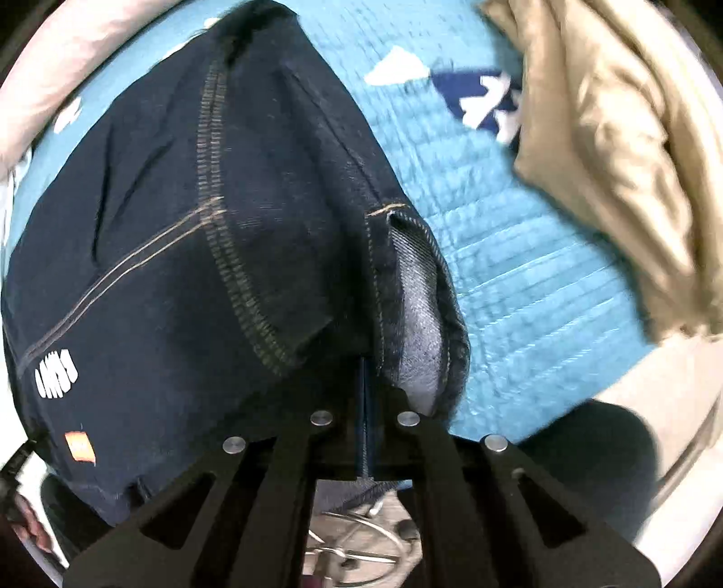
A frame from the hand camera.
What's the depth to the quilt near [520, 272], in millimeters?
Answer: 95 mm
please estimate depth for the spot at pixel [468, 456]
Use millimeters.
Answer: 63 mm
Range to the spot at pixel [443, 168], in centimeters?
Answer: 9.8 cm
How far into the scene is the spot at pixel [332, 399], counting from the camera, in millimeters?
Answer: 85 mm
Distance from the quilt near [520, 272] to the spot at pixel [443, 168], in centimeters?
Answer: 5.0 cm
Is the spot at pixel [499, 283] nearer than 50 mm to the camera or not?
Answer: nope
